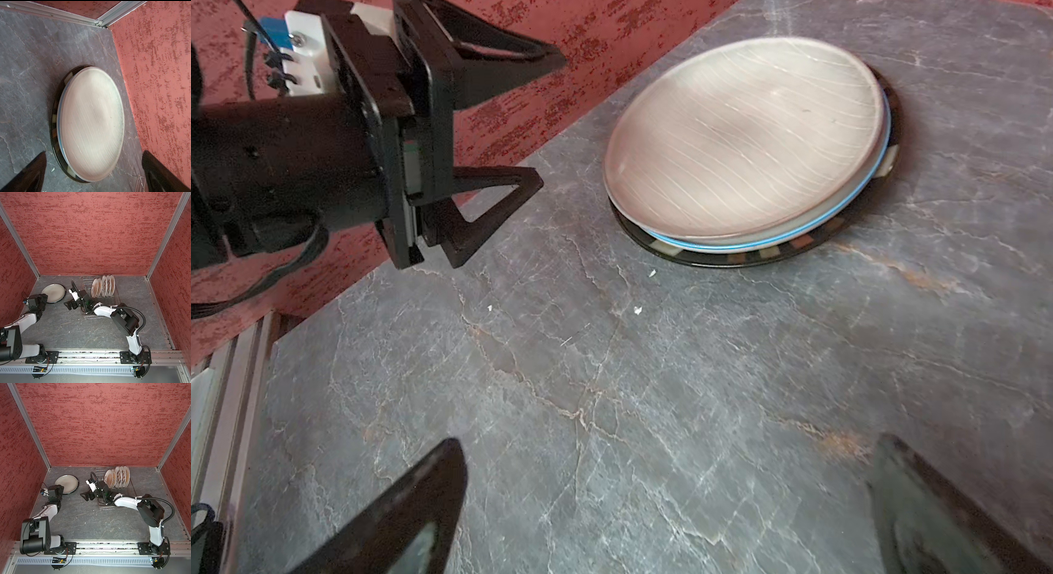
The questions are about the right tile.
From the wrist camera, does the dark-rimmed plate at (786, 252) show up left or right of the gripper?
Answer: right
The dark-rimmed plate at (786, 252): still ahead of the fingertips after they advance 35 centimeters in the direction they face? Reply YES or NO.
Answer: NO
